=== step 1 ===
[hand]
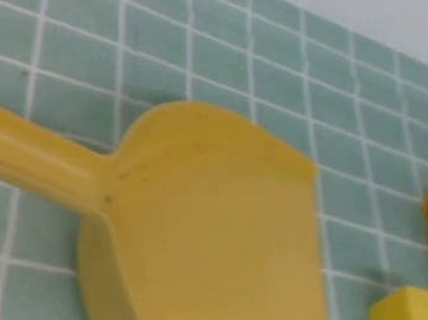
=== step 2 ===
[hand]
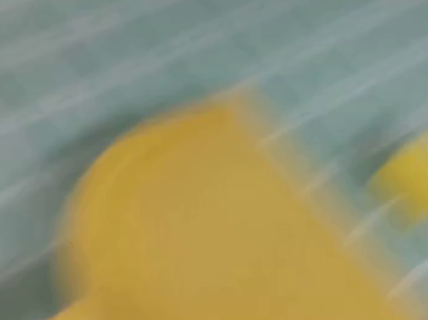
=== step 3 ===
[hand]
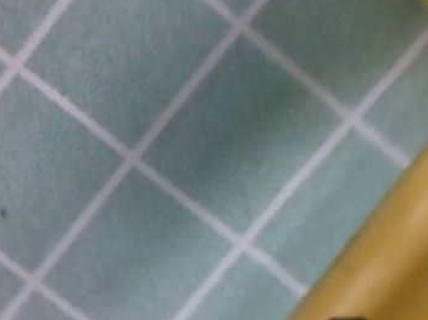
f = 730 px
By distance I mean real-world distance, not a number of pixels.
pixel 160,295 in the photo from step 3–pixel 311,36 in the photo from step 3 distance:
92 mm
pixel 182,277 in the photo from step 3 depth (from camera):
228 mm
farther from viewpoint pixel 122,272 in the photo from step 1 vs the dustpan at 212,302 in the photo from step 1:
The dustpan at 212,302 in the photo from step 1
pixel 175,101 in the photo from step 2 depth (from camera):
454 mm
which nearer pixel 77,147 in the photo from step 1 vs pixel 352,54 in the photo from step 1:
Pixel 77,147 in the photo from step 1
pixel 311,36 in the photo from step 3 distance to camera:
211 mm
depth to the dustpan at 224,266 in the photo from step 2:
404 mm
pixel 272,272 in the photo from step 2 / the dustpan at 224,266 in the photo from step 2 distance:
27 mm
